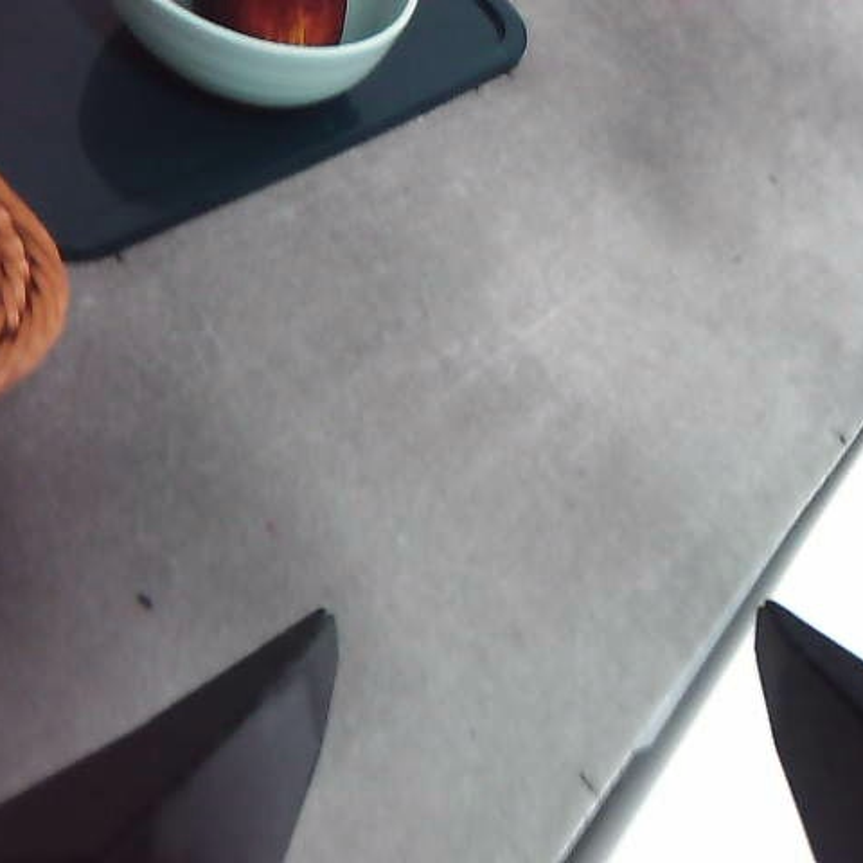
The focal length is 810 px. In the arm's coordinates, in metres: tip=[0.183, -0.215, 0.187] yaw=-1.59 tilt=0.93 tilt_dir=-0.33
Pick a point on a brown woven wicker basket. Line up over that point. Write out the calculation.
Brown woven wicker basket: at (15, 279)
Spot straight below the gripper: (353, 770)
Offset right in the picture ≈ -0.112 m
Offset up in the picture ≈ 0.105 m
Picture right, in the arm's axes = (cos(yaw), sin(yaw)) = (cos(-1.59), sin(-1.59)) = (-0.019, -1.000)
Picture up, in the arm's axes = (-sin(yaw), cos(yaw)) = (1.000, -0.019)
Move = offset right × picture right + offset up × picture up = -0.112 × (-0.019, -1.000) + 0.105 × (1.000, -0.019) = (0.107, 0.110) m
Target = tip + move = (0.183, -0.215) + (0.107, 0.110) = (0.290, -0.105) m
Distance to move = √(0.107² + 0.110²) = 0.153 m
Lined up before the move (within 0.02 m)? 0.153 ≥ 0.02, so no
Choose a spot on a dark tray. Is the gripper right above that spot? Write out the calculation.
Dark tray: at (117, 151)
Spot straight below the gripper: (353, 770)
Offset right in the picture ≈ -0.113 m
Offset up in the picture ≈ 0.204 m
Picture right, in the arm's axes = (cos(yaw), sin(yaw)) = (cos(-1.59), sin(-1.59)) = (-0.019, -1.000)
Picture up, in the arm's axes = (-sin(yaw), cos(yaw)) = (1.000, -0.019)
Move = offset right × picture right + offset up × picture up = -0.113 × (-0.019, -1.000) + 0.204 × (1.000, -0.019) = (0.206, 0.109) m
Target = tip + move = (0.183, -0.215) + (0.206, 0.109) = (0.389, -0.106) m
Distance to move = √(0.206² + 0.109²) = 0.233 m
Lined up (within 0.02 m)? 0.233 ≥ 0.02, so no
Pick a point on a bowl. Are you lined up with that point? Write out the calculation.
Bowl: at (250, 71)
Spot straight below the gripper: (353, 770)
Offset right in the picture ≈ -0.072 m
Offset up in the picture ≈ 0.223 m
Picture right, in the arm's axes = (cos(yaw), sin(yaw)) = (cos(-1.59), sin(-1.59)) = (-0.019, -1.000)
Picture up, in the arm's axes = (-sin(yaw), cos(yaw)) = (1.000, -0.019)
Move = offset right × picture right + offset up × picture up = -0.072 × (-0.019, -1.000) + 0.223 × (1.000, -0.019) = (0.224, 0.068) m
Target = tip + move = (0.183, -0.215) + (0.224, 0.068) = (0.407, -0.147) m
Distance to move = √(0.224² + 0.068²) = 0.234 m
Lined up (within 0.02 m)? 0.234 ≥ 0.02, so no
